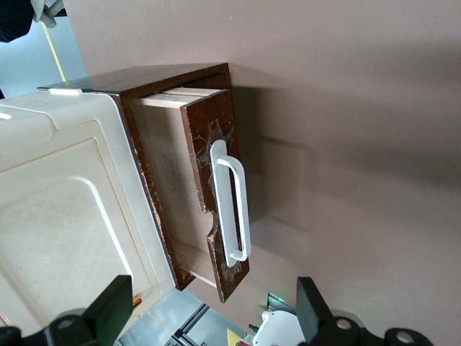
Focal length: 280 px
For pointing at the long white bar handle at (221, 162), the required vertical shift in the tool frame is up.
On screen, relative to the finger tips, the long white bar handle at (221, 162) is higher.
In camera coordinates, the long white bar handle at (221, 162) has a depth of 0.35 m.
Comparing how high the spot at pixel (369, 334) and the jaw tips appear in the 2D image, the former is lower.
